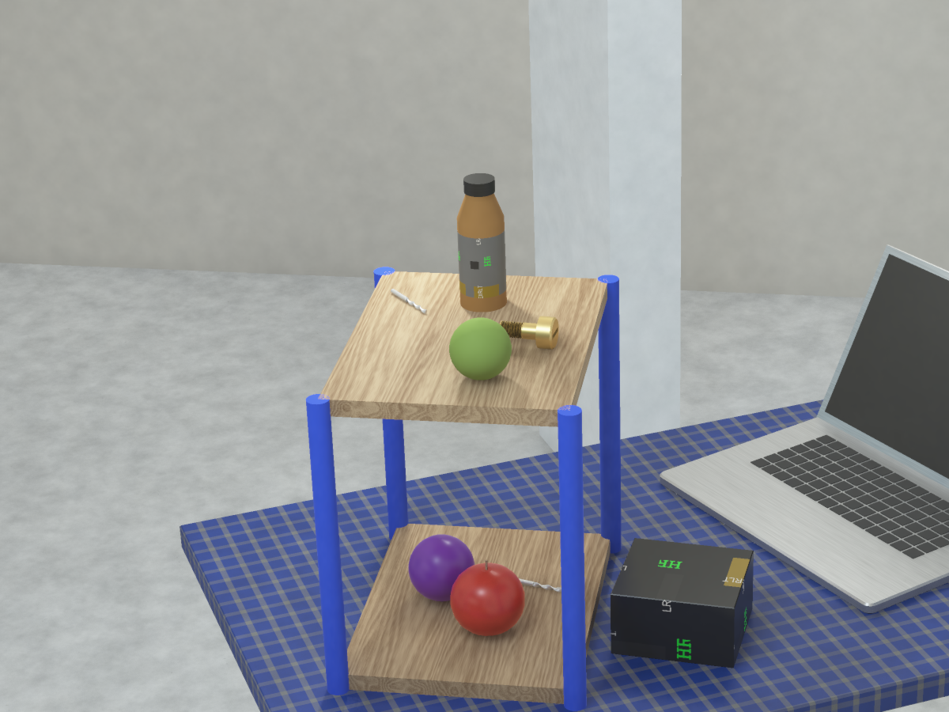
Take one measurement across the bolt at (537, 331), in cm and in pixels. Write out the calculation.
Actual size ≈ 5.1 cm
Edges: (505, 328), (558, 333)
Size in pixels = sqrt((558 - 505)^2 + (333 - 328)^2) = 53 px
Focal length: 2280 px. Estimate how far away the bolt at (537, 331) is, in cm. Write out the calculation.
Distance = focal length * actual size / size in pixels = 2280 * 5.1 / 53 = 219.4 cm
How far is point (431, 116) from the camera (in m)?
4.90
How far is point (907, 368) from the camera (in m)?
2.55
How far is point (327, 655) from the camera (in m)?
2.16
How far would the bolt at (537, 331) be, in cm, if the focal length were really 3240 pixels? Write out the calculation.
Distance = focal length * actual size / size in pixels = 3240 * 5.1 / 53 = 311.8 cm
